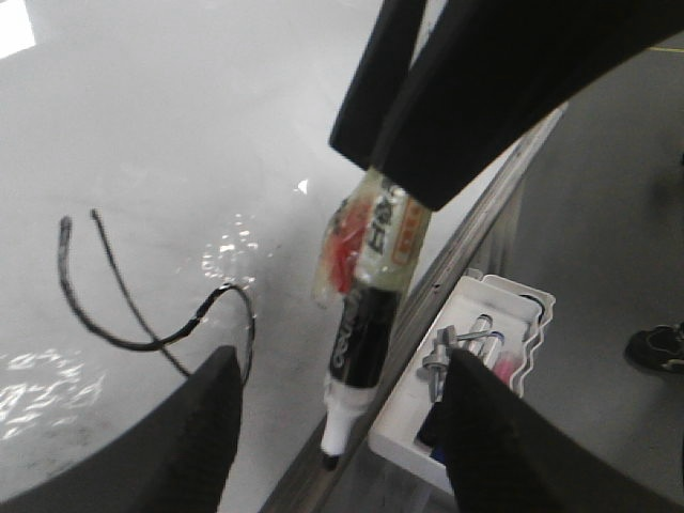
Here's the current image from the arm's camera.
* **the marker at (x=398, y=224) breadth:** 12 mm.
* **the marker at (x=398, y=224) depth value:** 127 mm.
